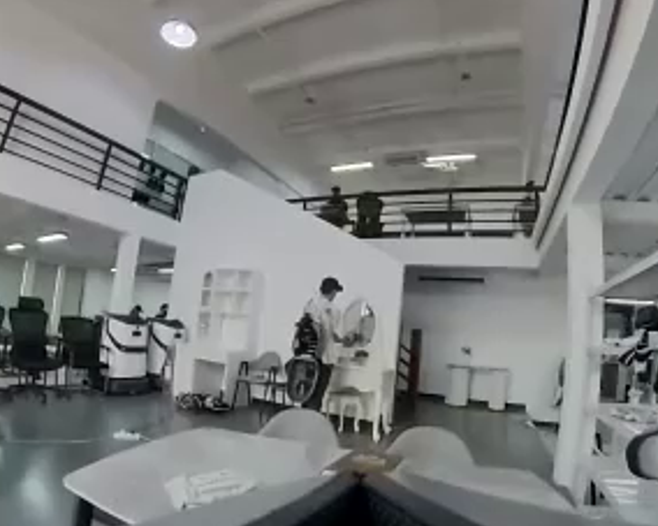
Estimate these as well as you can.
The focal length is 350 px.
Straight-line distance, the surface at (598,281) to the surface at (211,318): 4.9m.
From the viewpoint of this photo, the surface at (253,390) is 4.7m away.
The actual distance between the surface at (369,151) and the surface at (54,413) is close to 8.7m.
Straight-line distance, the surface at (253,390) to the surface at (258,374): 0.4m.
